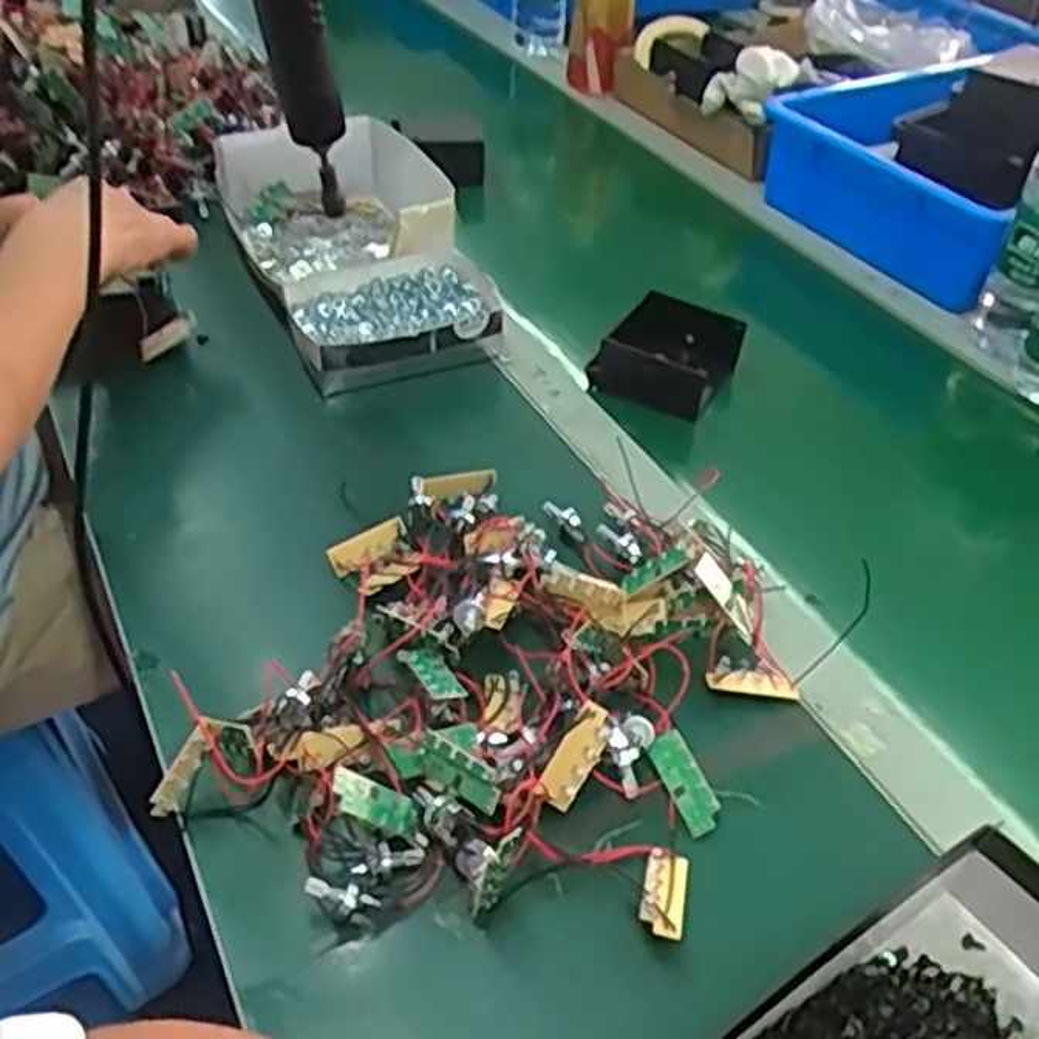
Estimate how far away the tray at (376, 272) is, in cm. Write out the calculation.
Edge pixels: (280, 125), (389, 383)
Real span ≈ 21.8 cm
Span in the image = √((389 - 280)² + (383 - 125)²) = 280 px
Focal length ≈ 980 px
Distance = focal length × real span / span in the image = 980 × 21.8 / 280 = 76.3 cm
